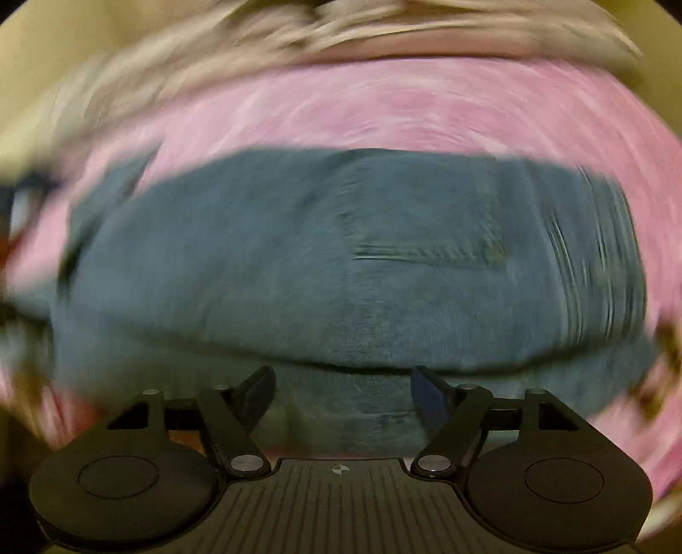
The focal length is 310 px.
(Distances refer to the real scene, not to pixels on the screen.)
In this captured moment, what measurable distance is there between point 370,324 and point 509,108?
0.37 m

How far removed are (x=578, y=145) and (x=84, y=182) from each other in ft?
2.84

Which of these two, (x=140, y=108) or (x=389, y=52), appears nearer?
(x=389, y=52)

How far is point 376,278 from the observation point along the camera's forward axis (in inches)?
7.92

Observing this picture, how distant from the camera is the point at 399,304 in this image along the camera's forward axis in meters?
0.19

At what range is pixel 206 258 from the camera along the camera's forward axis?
9.47 inches

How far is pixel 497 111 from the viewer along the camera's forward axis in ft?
1.08

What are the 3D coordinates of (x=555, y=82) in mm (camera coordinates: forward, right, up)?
(370, 381, 378)

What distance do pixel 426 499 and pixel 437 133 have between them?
13.98 inches

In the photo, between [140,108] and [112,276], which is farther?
[140,108]

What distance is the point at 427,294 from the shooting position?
0.626 ft

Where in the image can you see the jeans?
(341,264)

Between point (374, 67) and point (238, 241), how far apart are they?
0.45m

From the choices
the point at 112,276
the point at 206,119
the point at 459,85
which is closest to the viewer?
the point at 112,276

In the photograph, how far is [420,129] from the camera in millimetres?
320

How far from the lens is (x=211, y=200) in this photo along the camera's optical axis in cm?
27.0

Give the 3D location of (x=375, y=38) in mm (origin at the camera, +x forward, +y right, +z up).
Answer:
(462, 68, 492)

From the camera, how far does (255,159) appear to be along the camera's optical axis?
27.8 centimetres
